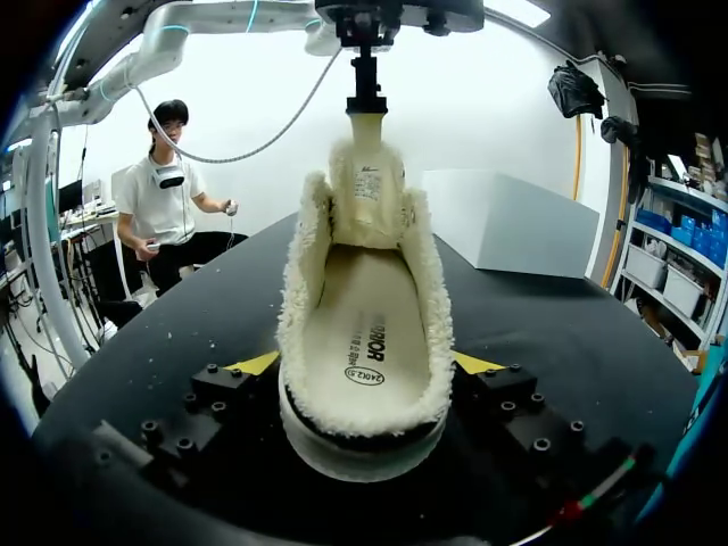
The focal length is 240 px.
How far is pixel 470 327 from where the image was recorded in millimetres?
185

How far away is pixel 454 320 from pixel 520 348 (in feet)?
0.211

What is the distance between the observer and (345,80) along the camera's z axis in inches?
41.48

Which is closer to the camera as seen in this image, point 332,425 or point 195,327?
point 332,425

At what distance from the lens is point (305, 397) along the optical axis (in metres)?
0.069

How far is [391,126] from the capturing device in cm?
116.5

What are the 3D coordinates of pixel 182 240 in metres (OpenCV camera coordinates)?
(-0.924, -0.152, 0.941)

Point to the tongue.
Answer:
[364, 181]

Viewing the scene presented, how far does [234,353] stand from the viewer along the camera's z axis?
5.18 inches

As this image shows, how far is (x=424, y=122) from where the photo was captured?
114.1 centimetres

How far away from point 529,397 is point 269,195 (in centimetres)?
152.1

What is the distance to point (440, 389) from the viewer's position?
0.234 feet

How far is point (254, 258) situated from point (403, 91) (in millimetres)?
1329

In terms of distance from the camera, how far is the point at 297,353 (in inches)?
3.19

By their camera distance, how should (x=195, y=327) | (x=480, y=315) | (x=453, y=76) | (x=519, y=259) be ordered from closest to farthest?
(x=195, y=327) → (x=480, y=315) → (x=519, y=259) → (x=453, y=76)

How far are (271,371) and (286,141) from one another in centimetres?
144.1

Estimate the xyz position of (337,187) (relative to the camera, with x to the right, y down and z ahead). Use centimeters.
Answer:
(-1.7, -5.1, 13.9)

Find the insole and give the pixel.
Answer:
(364, 330)

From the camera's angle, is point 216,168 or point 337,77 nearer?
point 337,77
